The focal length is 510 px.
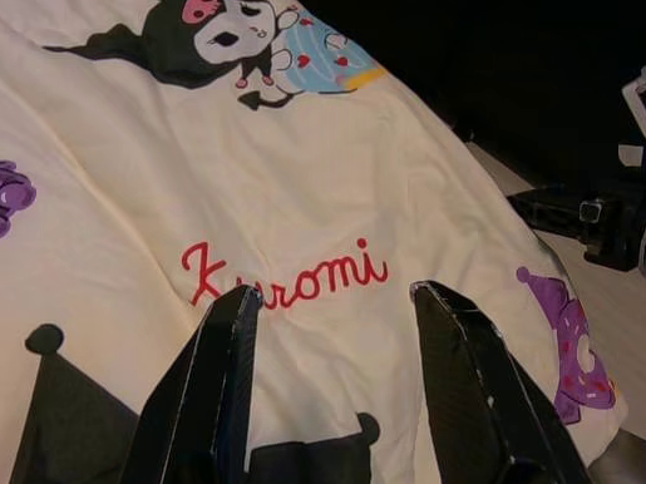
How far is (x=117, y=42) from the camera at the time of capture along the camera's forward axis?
1.532ft

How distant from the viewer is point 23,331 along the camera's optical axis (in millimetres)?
282

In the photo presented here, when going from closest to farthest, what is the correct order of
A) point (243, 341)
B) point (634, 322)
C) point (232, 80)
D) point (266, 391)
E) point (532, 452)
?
point (532, 452) < point (243, 341) < point (266, 391) < point (232, 80) < point (634, 322)

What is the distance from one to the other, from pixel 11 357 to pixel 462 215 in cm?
30.7

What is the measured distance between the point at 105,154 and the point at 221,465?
1.145ft

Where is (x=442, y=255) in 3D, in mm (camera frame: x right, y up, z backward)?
(82, -9, -361)

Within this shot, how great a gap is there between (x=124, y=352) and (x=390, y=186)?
0.221 m

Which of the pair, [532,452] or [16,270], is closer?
[532,452]

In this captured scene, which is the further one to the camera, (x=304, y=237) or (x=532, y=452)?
(x=304, y=237)

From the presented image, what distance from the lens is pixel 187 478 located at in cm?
6.8

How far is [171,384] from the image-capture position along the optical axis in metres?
0.078

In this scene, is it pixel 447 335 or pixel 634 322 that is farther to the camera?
pixel 634 322

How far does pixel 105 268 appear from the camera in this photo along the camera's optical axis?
31.2 cm

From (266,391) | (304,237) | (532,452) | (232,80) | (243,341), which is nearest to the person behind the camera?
(532,452)

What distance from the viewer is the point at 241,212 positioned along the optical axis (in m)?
0.357

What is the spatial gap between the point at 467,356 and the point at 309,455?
214 mm

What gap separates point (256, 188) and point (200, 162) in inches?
1.93

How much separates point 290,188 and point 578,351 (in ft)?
0.759

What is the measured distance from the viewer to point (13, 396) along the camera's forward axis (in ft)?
0.867

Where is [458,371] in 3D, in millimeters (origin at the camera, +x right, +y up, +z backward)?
(23, -22, -88)

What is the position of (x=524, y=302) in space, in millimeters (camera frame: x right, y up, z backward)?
(139, -42, -360)

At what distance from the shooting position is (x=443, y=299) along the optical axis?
0.328ft

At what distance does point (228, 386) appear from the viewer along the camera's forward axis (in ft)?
0.256
